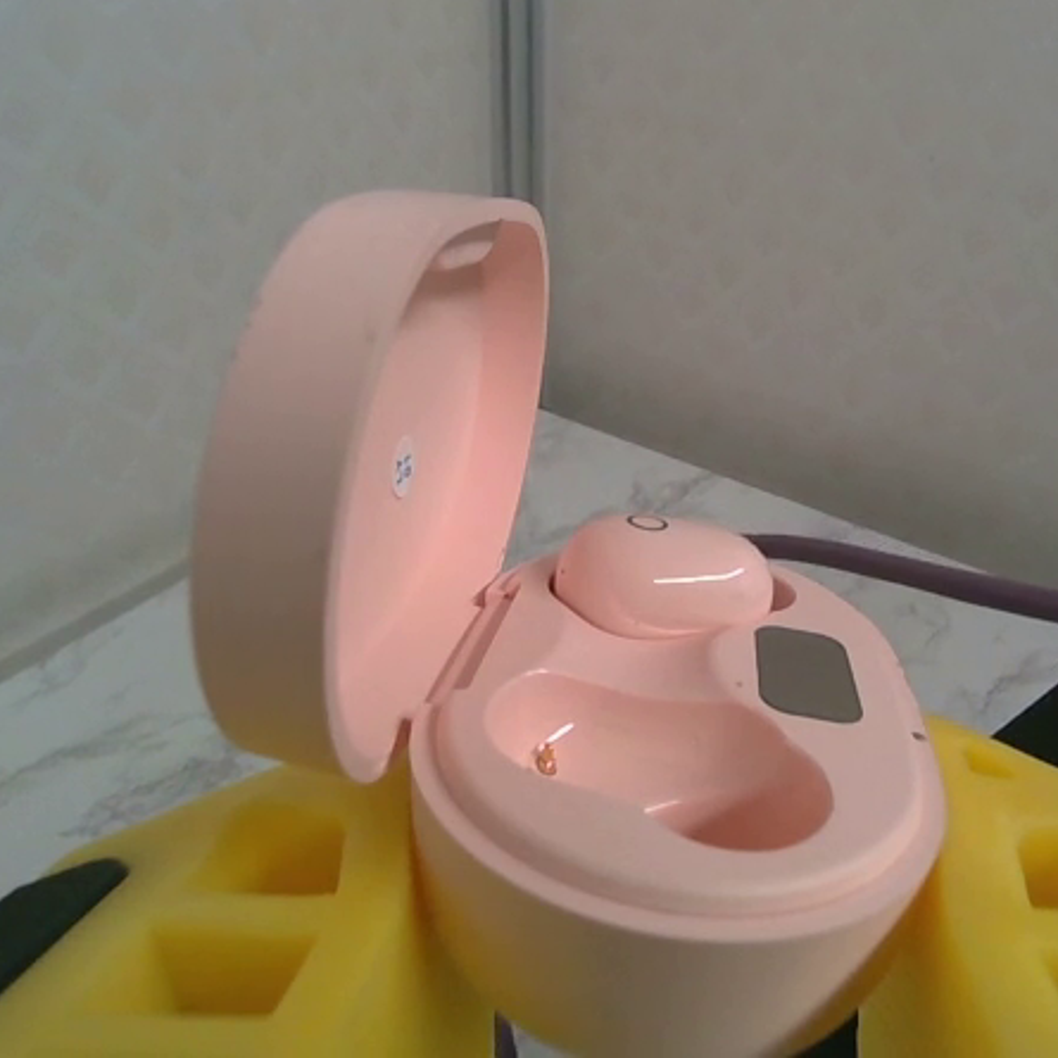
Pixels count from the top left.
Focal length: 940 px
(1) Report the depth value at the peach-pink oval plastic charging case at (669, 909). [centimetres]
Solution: It's roughly 5.3 cm from the lens.
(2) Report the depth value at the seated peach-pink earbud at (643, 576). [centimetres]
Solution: It's roughly 8.9 cm from the lens.
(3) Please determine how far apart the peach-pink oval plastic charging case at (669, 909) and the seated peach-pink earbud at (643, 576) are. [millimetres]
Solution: approx 40 mm
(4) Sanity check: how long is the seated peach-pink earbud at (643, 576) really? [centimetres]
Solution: I'd put the seated peach-pink earbud at (643, 576) at 2.2 cm.
